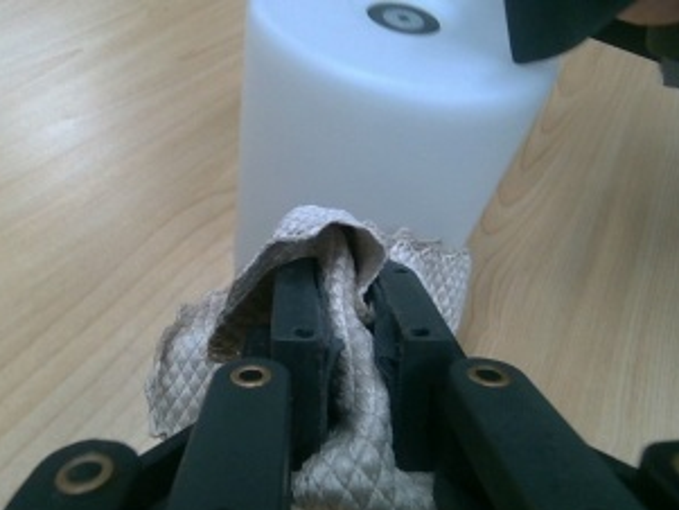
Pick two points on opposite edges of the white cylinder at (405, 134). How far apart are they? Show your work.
Actual span ≈ 7.5 cm
Endpoints: (242, 134), (524, 134)
Span in the image = 524 - 242 = 282 px
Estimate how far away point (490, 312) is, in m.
0.22
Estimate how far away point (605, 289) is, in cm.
24.1
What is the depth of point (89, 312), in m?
0.20
